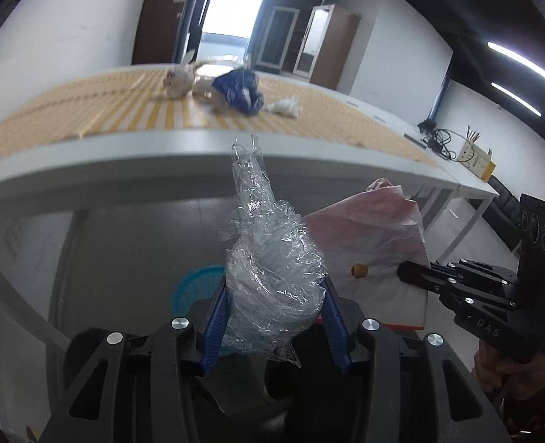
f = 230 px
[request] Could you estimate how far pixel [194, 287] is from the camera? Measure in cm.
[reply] 62.7 centimetres.
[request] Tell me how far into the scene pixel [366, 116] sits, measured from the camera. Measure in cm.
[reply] 71.0 centimetres.
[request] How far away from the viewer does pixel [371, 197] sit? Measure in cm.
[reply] 16.7 centimetres.
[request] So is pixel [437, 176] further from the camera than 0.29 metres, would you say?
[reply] Yes.
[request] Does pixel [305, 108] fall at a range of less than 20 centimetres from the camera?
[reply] No.
